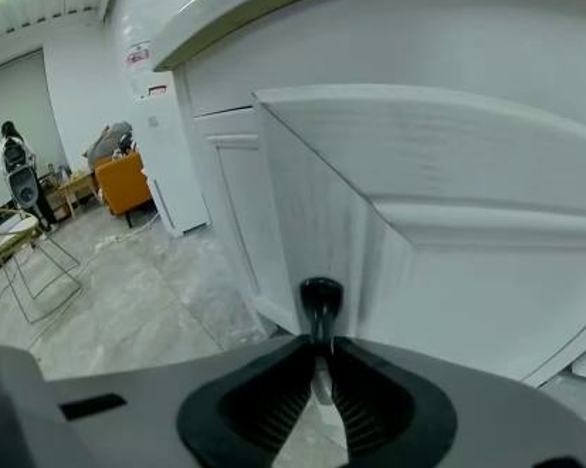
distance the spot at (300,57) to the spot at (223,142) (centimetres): 17.9
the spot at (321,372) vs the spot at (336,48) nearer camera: spot at (321,372)
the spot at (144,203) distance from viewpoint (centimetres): 169.7
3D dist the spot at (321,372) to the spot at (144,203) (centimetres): 208.8
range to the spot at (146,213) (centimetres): 176.9
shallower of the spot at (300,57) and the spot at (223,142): spot at (300,57)
